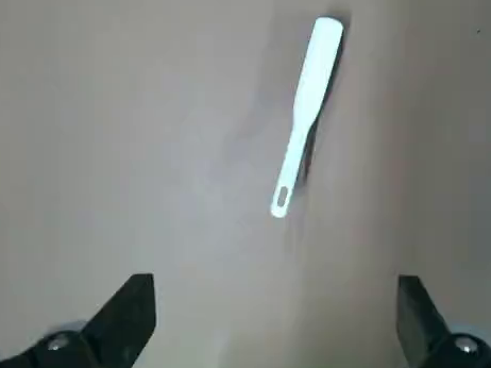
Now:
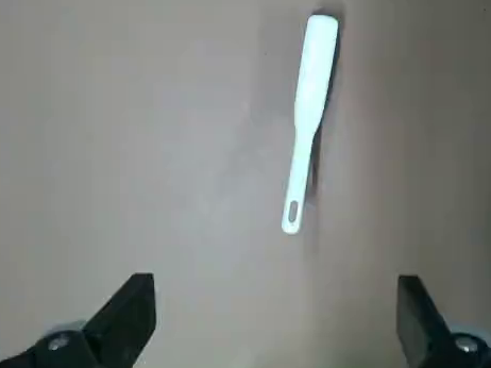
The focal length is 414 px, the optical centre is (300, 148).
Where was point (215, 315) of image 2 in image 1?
[198, 295]
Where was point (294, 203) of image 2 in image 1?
[284, 189]
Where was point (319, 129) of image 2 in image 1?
[315, 123]
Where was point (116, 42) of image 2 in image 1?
[134, 24]
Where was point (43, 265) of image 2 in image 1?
[38, 230]
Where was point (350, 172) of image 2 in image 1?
[341, 168]
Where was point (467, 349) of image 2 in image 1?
on the gripper
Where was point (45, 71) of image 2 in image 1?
[64, 45]
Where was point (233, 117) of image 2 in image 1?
[236, 105]
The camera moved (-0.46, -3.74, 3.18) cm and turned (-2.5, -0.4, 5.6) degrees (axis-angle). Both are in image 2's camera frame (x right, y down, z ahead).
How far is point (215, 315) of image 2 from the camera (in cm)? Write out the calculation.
Same point in image 1: (198, 295)
Lens distortion: small
Without the rotation = (198, 295) rotated by (2.5, 0.4, -5.6) degrees = (216, 284)
Disparity in y = 284 - 315 = -31 px
Pixels from centre = 284 - 148 = 136 px
Depth = (focal length * move down - pixels from centre * move ahead) / disparity = (414 * (-3.74) - 136 * 3.18) / (-31) = (-1548.36 - 432.48) / (-31) = -1980.84 / (-31) = 63.9 cm
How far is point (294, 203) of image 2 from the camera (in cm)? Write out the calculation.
Same point in image 1: (284, 189)
Lens distortion: small
Without the rotation = (284, 189) rotated by (2.5, 0.4, -5.6) degrees = (290, 172)
Disparity in y = 172 - 203 = -31 px
Pixels from centre = 172 - 148 = 24 px
Depth = (focal length * move down - pixels from centre * move ahead) / disparity = (414 * (-3.74) - 24 * 3.18) / (-31) = (-1548.36 - 76.32) / (-31) = -1624.68 / (-31) = 52.4 cm
